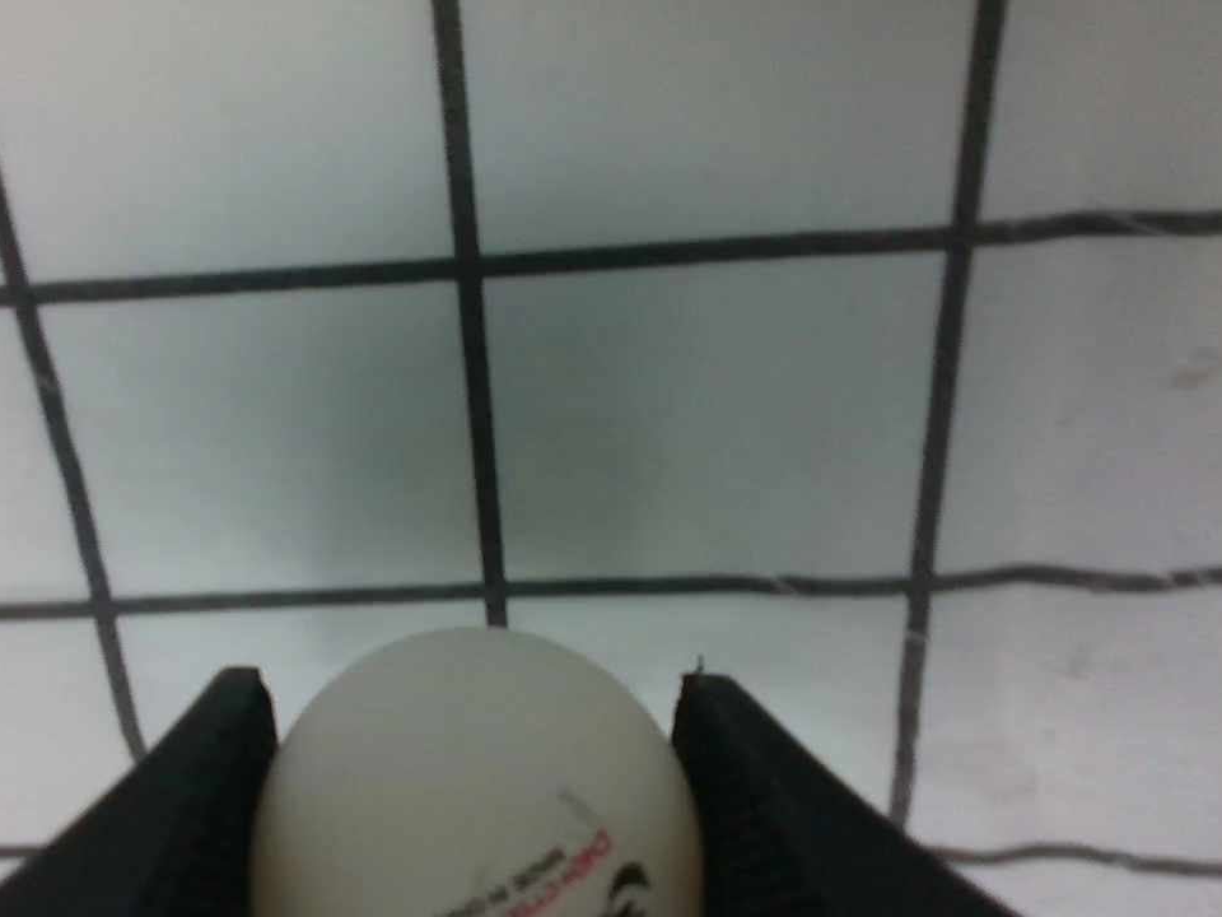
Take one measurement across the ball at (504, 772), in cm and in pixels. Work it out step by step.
Real size ≈ 3.5 cm
Endpoints: (269, 772), (681, 772)
Apparent size = 681 - 269 = 412 px
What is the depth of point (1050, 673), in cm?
12.8
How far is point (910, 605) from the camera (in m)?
0.126
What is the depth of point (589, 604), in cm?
12.9
